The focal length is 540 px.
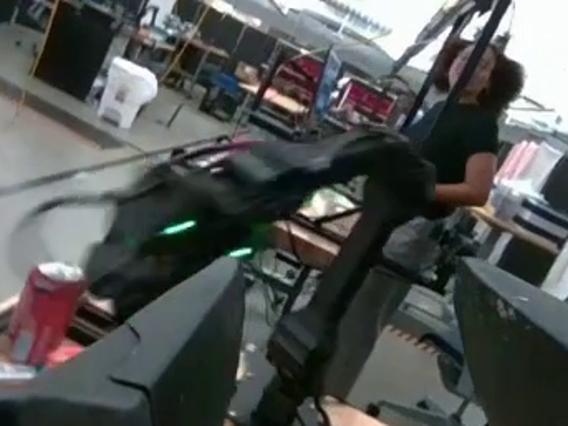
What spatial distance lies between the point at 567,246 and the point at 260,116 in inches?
101.02

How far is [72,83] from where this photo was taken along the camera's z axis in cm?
537.9

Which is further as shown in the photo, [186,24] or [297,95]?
[186,24]

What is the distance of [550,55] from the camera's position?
15.060 ft

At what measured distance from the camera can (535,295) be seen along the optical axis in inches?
3.33

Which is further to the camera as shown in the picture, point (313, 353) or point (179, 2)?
point (179, 2)

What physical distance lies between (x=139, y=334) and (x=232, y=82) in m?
5.66

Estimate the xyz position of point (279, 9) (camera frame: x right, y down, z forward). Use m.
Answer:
(-0.047, -2.047, 5.314)

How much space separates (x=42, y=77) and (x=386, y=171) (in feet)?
18.02

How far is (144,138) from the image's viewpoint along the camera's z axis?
209.04 inches

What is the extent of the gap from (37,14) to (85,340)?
5.56 metres

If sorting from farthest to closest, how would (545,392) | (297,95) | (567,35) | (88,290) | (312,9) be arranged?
1. (312,9)
2. (567,35)
3. (297,95)
4. (88,290)
5. (545,392)

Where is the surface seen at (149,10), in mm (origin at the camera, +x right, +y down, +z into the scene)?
(-1346, -2035, 5367)

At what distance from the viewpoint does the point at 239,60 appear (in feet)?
17.98

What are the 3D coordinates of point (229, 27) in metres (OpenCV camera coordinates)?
(-0.552, -1.887, 5.408)

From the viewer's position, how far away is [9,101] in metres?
4.55

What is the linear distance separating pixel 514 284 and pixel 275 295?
113.00 inches

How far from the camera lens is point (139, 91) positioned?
17.181 feet

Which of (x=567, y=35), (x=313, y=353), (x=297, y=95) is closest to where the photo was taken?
(x=313, y=353)

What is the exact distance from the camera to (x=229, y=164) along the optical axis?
1.612ft

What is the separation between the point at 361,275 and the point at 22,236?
2523 mm

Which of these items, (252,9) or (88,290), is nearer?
(88,290)

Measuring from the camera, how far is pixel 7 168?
341.6cm
